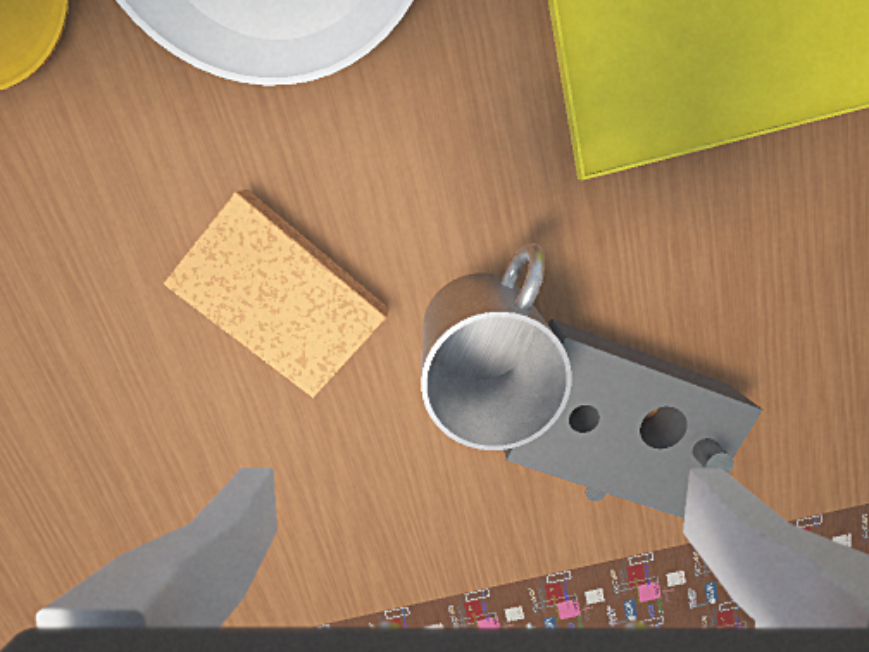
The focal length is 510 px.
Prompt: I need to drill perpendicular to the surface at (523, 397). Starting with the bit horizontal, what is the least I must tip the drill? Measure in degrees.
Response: approximately 0 degrees

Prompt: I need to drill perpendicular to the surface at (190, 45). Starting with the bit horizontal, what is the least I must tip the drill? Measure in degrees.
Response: approximately 48 degrees

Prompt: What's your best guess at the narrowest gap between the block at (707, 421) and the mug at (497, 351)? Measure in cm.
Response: approximately 0.5 centimeters

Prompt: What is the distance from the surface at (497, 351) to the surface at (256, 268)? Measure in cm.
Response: approximately 19.0 centimeters

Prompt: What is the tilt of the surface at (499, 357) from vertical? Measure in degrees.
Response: approximately 90 degrees

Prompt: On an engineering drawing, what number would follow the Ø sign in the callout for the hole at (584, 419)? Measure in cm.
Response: approximately 2.3 centimeters

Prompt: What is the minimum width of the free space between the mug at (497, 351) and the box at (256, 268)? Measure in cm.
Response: approximately 2.8 centimeters

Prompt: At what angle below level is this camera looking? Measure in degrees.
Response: approximately 72 degrees

